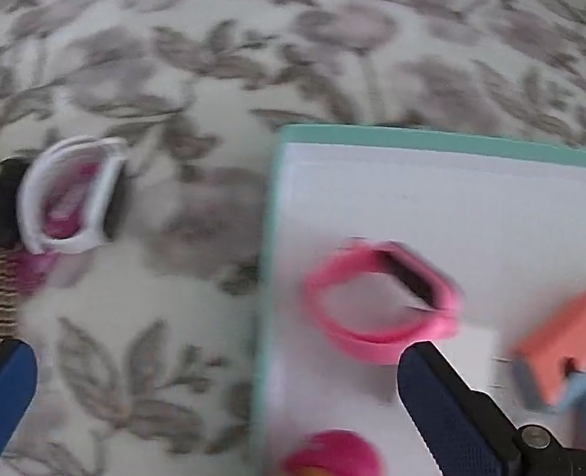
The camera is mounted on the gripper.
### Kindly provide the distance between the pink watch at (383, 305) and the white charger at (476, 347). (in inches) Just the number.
2.0

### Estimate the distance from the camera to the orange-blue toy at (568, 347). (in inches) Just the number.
7.1

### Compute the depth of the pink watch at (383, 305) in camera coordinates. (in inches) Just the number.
7.9

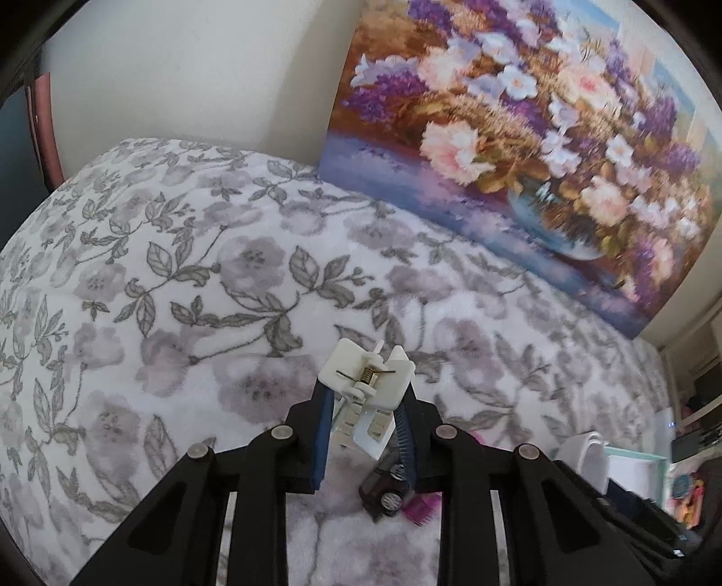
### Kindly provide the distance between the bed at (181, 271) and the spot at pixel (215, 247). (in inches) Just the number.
1.6

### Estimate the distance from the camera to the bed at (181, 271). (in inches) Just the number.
8.4

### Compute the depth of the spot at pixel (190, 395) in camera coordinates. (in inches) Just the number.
6.3

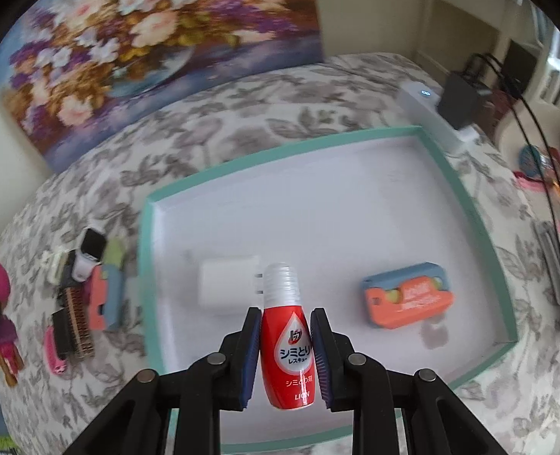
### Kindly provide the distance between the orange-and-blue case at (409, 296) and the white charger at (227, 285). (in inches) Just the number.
5.1

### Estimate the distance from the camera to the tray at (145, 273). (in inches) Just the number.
6.9

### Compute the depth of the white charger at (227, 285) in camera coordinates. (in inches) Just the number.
6.2

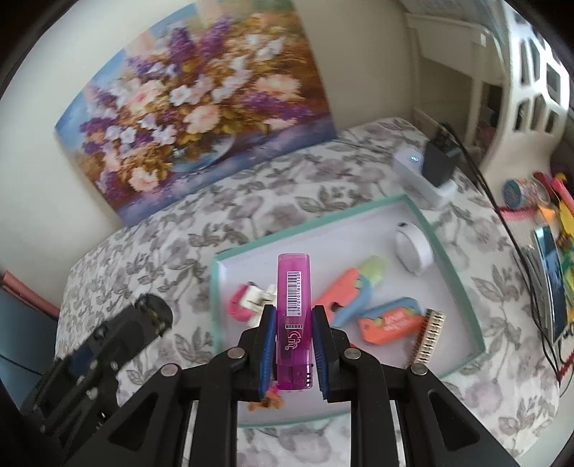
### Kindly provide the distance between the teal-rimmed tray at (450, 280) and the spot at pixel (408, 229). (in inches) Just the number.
3.3

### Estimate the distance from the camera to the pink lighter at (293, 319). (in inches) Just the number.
4.7

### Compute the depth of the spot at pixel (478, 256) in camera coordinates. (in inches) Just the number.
8.8

